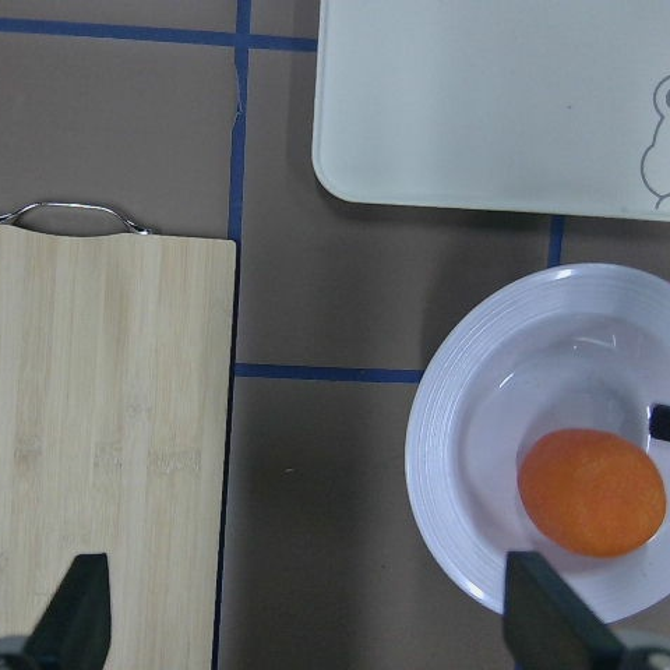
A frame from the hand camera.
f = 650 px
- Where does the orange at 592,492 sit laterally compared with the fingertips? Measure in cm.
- About 20.5 cm right.
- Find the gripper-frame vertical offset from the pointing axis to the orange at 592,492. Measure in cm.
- It's 7.0 cm down.
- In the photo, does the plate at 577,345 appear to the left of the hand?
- no
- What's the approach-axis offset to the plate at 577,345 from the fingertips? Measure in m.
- Around 0.307 m forward.
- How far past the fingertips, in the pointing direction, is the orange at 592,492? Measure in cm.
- Roughly 25.0 cm.
